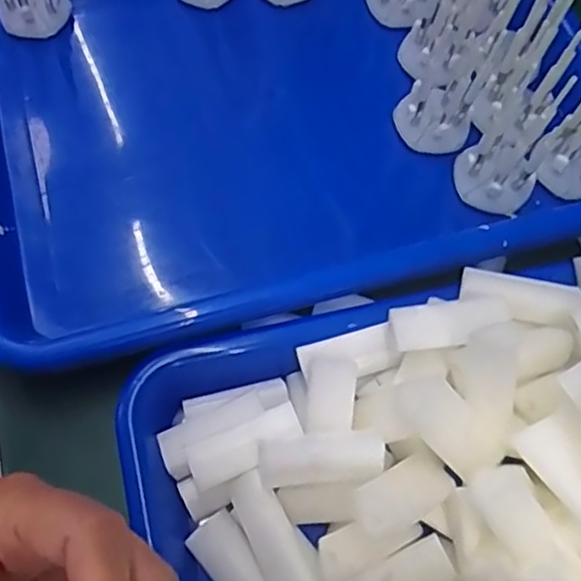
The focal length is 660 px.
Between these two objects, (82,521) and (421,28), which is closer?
(82,521)

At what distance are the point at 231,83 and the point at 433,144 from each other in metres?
0.137

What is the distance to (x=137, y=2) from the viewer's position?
1.238 ft

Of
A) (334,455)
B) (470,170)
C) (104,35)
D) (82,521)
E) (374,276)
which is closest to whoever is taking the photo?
(82,521)

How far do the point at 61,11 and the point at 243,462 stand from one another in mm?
264

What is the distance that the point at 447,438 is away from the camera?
0.252 m

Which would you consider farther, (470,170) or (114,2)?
(114,2)

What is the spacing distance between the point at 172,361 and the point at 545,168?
0.674 feet

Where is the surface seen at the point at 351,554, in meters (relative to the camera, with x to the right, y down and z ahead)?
(0.022, 0.096, 0.248)

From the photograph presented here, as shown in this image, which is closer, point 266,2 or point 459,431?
point 459,431

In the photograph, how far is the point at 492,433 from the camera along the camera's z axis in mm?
251

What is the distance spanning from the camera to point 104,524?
0.182 m

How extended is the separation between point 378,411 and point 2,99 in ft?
0.833

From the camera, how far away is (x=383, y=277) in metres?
0.297

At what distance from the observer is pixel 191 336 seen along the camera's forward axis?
0.920ft

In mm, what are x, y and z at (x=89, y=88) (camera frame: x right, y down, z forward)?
(-112, -112, 355)

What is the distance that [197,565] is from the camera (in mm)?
268

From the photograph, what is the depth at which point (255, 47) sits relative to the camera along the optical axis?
39.4 centimetres

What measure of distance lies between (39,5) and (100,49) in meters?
0.041

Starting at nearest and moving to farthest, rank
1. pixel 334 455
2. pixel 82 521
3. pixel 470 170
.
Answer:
pixel 82 521
pixel 334 455
pixel 470 170

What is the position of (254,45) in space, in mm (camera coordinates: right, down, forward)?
(-22, -149, 394)

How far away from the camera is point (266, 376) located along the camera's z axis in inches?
11.66

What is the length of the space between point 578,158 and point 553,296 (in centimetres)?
9.9
